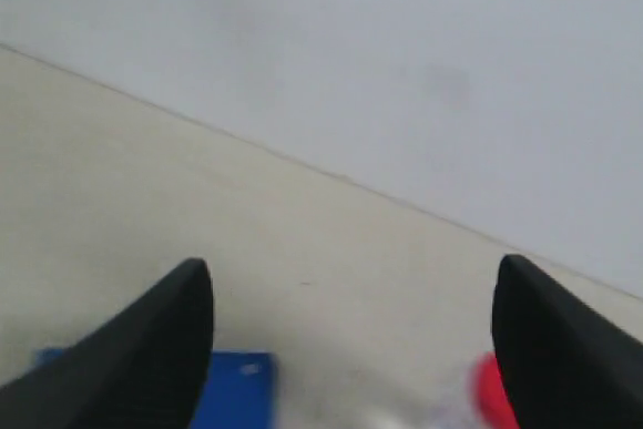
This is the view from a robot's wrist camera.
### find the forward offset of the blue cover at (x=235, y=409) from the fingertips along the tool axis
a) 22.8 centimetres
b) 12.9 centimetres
a

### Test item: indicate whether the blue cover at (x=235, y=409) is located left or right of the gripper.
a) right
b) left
b

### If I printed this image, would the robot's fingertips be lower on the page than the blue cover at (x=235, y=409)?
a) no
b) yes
a

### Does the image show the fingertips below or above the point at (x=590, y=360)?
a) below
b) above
b

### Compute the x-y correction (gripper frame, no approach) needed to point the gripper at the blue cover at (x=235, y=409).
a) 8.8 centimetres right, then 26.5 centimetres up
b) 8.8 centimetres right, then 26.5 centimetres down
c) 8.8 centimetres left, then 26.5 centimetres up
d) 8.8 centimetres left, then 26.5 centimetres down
d

